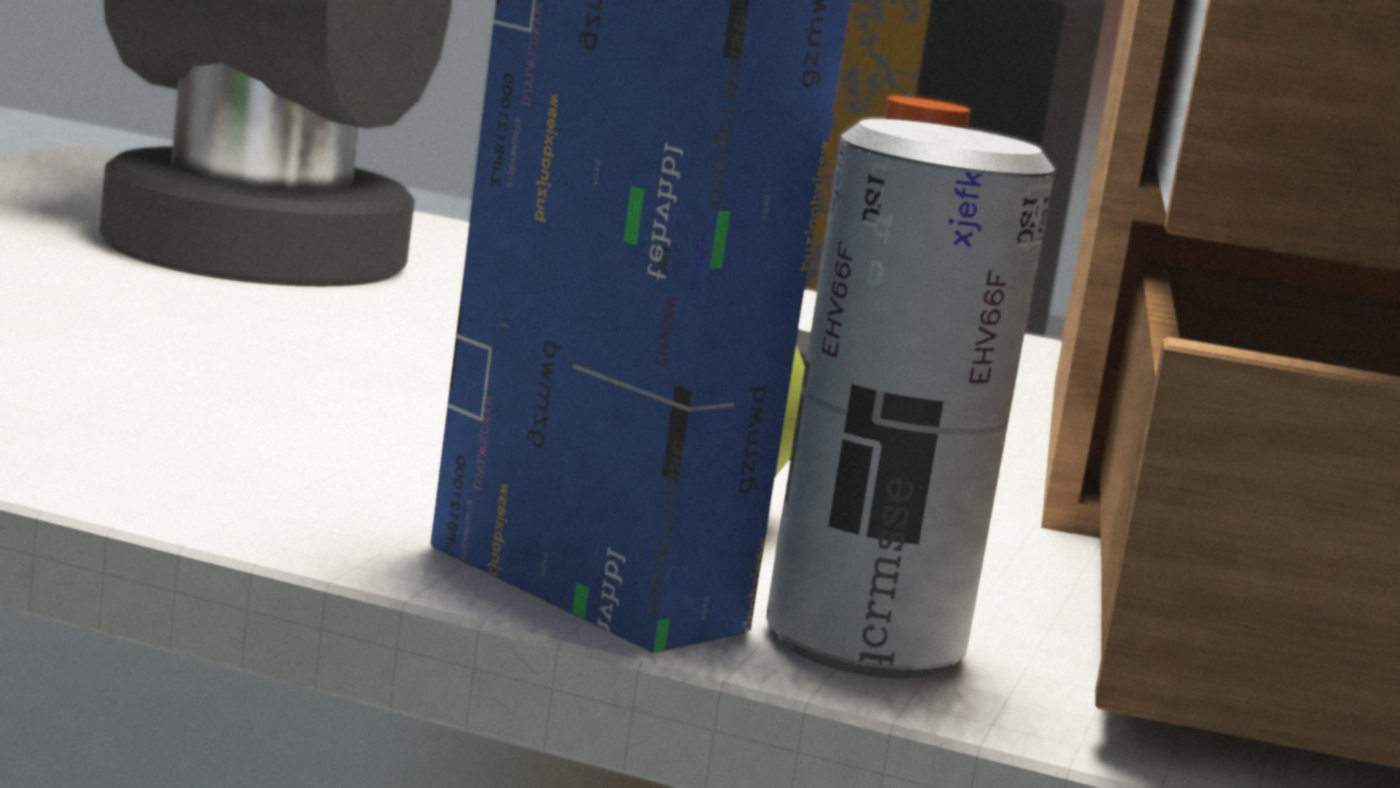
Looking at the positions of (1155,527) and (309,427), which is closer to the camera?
(1155,527)

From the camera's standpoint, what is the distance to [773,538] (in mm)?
675

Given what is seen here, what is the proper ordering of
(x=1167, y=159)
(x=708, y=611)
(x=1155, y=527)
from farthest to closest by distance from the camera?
(x=1167, y=159) → (x=708, y=611) → (x=1155, y=527)

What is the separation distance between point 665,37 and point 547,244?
0.07 meters

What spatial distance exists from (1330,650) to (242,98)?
1.785ft

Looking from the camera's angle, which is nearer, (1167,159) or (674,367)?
(674,367)

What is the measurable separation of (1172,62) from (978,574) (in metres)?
0.28

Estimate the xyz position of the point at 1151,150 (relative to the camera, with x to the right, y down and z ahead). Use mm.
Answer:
(162, -87, 817)

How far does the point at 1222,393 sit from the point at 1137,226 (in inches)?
16.78

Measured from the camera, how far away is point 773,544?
669 mm

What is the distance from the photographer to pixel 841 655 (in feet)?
1.86

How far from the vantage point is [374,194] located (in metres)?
0.95

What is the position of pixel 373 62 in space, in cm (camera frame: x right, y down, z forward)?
(-13.2, -13.4, 92.3)

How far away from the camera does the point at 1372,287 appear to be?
36.35 inches

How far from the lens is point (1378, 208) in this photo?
59.0 cm

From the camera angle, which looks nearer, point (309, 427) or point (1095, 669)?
point (1095, 669)

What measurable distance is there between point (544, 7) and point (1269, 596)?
0.23 meters

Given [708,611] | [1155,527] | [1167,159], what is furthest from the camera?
[1167,159]

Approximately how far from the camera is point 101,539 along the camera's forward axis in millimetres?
598

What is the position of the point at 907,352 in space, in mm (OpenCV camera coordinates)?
(50, -10, 548)

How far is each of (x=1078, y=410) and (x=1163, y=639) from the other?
0.19m

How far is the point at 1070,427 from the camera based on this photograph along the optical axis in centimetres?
72.0

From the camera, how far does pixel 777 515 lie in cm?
69.9
